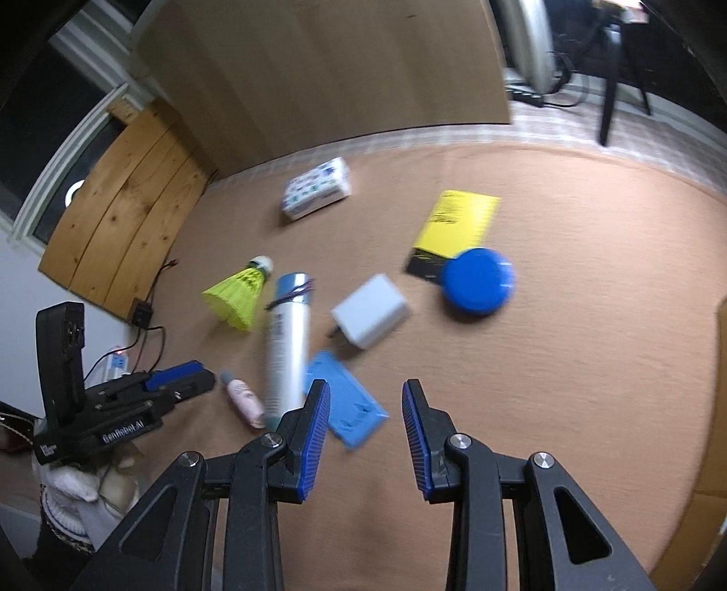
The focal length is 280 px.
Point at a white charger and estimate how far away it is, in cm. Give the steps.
Position in the image: (370, 316)
Endpoints: (343, 335), (399, 290)
Apparent size = sqrt((399 - 343)**2 + (335 - 290)**2) = 72 px
Actual size ~ 4.9 cm
Depth = focal length * actual size / apparent size = 280 * 4.9 / 72 = 19.1 cm
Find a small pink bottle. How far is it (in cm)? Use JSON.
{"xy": [243, 400], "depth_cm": 22.2}
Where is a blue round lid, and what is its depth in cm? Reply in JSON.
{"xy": [477, 282], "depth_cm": 17.9}
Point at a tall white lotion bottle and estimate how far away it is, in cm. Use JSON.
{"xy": [289, 337], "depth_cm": 21.8}
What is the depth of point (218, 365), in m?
0.277
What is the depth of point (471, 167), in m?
0.233
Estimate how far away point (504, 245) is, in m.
0.192
